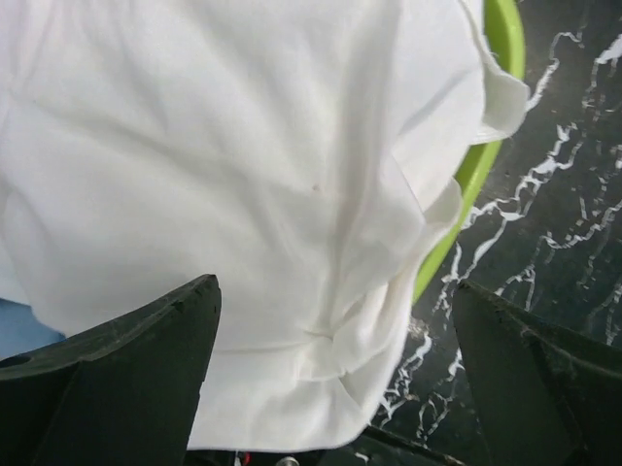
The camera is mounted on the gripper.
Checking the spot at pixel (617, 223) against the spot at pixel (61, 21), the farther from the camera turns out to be the spot at pixel (617, 223).
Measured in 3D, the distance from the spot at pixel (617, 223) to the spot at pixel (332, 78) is 29.6 cm.
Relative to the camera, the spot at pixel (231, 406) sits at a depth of 21.2 cm.
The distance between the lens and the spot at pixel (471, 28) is 17.1 cm.
